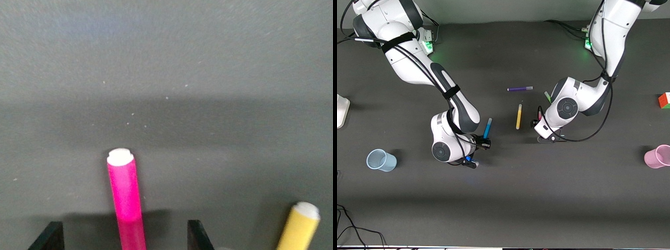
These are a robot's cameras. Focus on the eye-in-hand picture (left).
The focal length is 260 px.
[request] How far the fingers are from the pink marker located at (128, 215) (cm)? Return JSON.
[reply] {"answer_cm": 2.1}
